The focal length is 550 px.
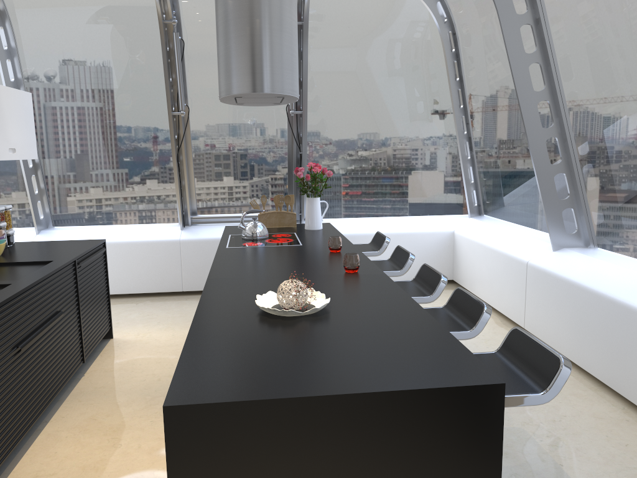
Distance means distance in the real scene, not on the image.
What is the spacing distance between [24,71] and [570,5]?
4998 mm

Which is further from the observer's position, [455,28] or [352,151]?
[352,151]

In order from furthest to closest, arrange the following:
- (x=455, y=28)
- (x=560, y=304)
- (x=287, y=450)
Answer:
1. (x=455, y=28)
2. (x=560, y=304)
3. (x=287, y=450)

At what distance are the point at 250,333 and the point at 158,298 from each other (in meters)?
4.10

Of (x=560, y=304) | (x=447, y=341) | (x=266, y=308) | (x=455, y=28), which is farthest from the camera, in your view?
(x=455, y=28)

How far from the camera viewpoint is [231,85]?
3.79m

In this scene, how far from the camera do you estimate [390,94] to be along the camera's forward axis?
606cm

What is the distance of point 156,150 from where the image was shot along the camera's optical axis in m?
6.03

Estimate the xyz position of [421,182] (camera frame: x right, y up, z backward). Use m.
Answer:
(1.22, 0.67, -6.56)

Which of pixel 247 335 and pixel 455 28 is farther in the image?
pixel 455 28

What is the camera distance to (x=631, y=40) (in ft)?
11.0

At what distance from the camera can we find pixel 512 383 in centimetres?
193

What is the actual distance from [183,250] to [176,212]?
614 millimetres

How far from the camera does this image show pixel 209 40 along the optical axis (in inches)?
221

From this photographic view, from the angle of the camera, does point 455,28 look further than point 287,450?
Yes

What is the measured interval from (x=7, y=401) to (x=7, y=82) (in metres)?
3.80

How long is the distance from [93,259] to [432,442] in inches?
131

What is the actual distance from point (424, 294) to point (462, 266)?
10.1 ft

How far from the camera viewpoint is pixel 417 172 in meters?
6.50

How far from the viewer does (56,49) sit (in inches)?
216

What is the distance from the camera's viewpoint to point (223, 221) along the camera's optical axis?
20.8 ft

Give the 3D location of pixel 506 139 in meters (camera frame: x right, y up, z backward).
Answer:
(1.86, 0.98, -5.45)

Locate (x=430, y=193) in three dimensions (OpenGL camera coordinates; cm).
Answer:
(134, 55, -663)
